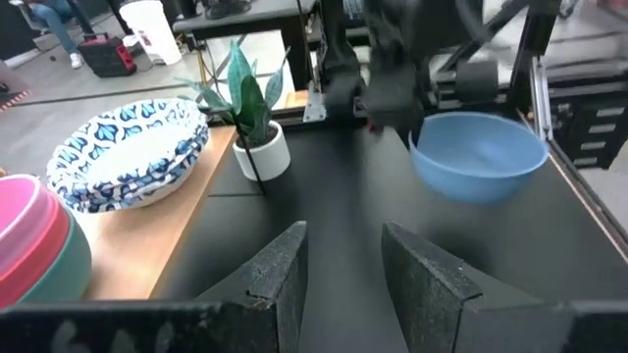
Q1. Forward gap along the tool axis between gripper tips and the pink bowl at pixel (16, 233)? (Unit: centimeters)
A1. 10.0 cm

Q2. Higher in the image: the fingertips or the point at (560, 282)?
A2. The fingertips

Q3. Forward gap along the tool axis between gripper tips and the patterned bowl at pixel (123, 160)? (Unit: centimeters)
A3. 32.1 cm

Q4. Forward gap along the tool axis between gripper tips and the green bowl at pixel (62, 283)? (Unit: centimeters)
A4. 11.4 cm

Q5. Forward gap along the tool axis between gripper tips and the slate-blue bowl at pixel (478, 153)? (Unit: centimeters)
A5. 30.2 cm

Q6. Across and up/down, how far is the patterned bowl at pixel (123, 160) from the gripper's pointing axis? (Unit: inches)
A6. 11.0 in to the left, 2.6 in down

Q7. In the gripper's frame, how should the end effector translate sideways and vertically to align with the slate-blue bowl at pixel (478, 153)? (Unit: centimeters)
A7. 19.8 cm to the right, 5.2 cm down

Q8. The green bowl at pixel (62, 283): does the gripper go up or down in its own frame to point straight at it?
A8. Down

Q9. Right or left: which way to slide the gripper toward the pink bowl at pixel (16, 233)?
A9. Left

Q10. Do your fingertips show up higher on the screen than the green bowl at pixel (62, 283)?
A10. Yes

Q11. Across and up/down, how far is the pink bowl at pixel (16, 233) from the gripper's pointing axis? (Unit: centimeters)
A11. 22.4 cm to the left, 5.7 cm down

